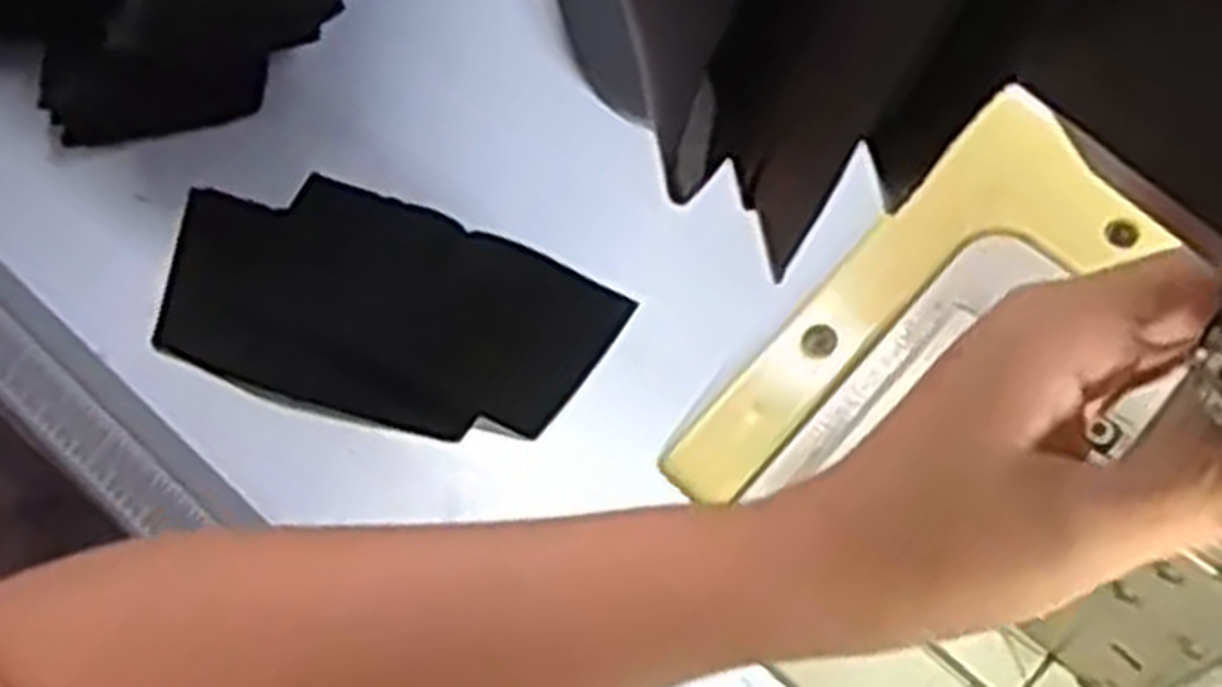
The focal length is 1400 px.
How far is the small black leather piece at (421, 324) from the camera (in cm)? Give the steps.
Opposite edges: (173, 247), (591, 374)
Actual size: about 16.4 cm
Apparent size = sqrt((591 - 173)^2 + (374 - 247)^2) = 437 px
Distance = focal length * actual size / apparent size = 1400 * 16.4 / 437 = 52.5 cm
